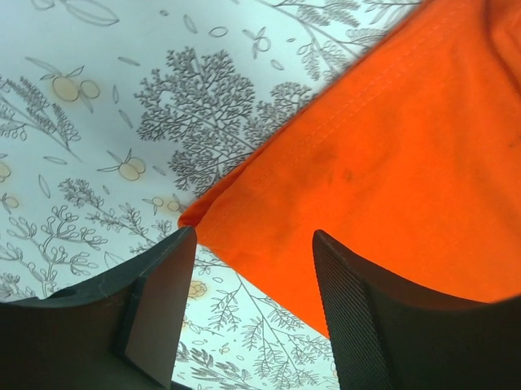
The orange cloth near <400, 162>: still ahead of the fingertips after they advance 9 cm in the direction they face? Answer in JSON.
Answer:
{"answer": false}
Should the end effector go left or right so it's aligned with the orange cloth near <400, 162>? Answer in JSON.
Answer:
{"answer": "right"}
